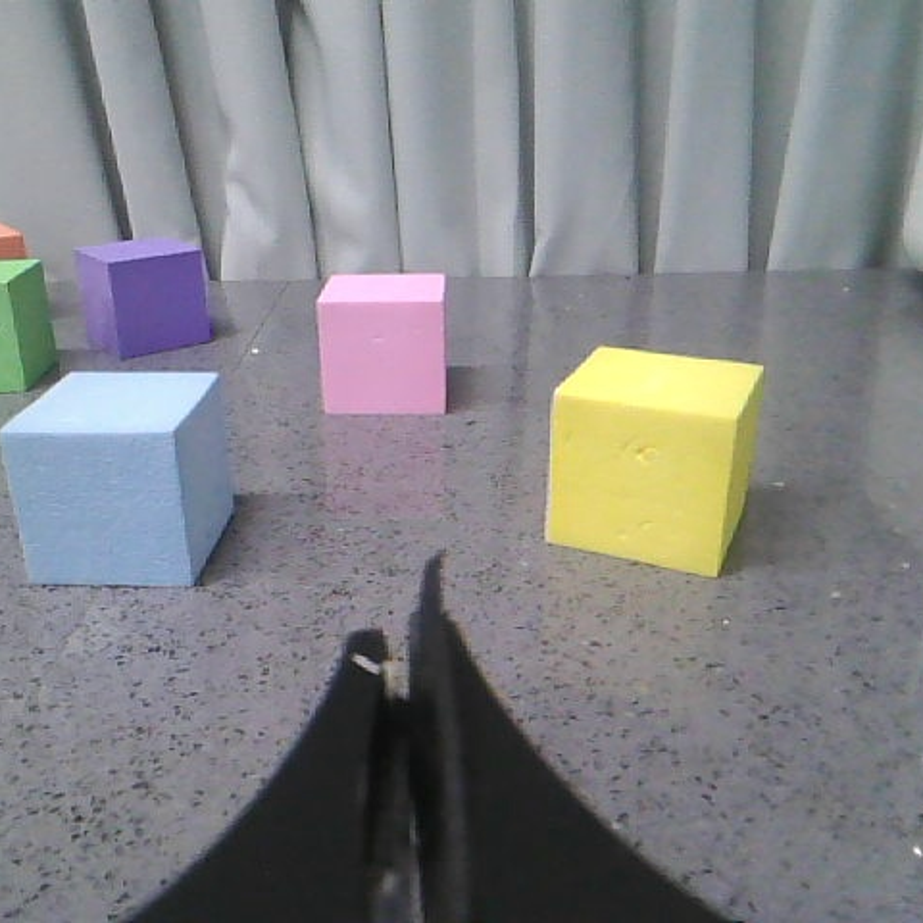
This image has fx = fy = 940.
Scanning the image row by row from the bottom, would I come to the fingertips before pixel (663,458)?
Yep.
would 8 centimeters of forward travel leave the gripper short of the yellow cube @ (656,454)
Yep
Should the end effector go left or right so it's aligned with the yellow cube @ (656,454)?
The answer is right.
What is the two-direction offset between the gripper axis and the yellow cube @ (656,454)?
Move 8.6 centimeters to the right and 4.6 centimeters down.
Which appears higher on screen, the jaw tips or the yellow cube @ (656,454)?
The yellow cube @ (656,454) is higher in the photo.
